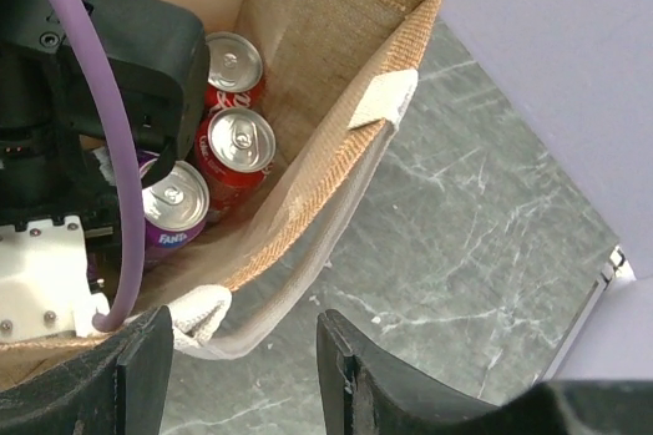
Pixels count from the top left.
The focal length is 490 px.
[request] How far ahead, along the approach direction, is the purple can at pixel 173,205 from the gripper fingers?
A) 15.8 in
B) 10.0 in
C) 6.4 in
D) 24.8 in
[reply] C)
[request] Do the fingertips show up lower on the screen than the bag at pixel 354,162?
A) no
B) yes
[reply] B)
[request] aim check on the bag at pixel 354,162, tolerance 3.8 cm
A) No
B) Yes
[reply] A)
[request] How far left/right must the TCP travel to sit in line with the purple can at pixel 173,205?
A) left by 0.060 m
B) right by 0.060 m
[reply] A)
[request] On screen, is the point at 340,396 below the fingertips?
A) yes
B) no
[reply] A)
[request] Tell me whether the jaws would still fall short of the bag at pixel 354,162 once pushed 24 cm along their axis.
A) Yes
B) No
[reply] B)
